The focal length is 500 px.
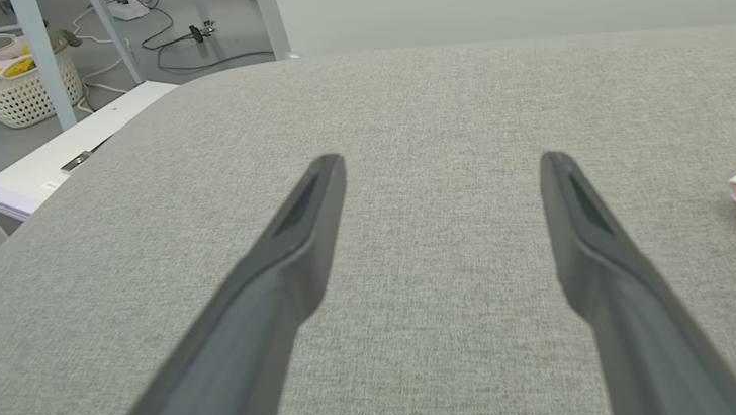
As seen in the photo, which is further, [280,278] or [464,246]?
[464,246]

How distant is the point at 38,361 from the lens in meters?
0.260

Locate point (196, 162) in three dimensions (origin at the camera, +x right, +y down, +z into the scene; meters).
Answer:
(-0.119, -0.033, 0.360)

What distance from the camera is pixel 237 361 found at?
69 millimetres

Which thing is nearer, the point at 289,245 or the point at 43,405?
the point at 289,245

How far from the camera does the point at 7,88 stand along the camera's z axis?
4.157ft

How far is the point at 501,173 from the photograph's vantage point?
0.276 meters

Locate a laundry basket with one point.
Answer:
[18,82]

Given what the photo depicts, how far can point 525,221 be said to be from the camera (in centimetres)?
24.7

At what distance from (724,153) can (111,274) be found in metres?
0.344

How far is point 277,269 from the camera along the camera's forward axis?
0.256 feet

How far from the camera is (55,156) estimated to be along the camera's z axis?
0.808 metres

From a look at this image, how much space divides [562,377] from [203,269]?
0.606 ft

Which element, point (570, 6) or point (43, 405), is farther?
point (570, 6)

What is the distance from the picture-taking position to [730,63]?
313 millimetres

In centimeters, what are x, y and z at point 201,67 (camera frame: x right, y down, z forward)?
(-46.6, -39.8, 140.7)

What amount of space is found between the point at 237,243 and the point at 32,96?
1.314m

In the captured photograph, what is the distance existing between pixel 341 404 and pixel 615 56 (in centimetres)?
31.6
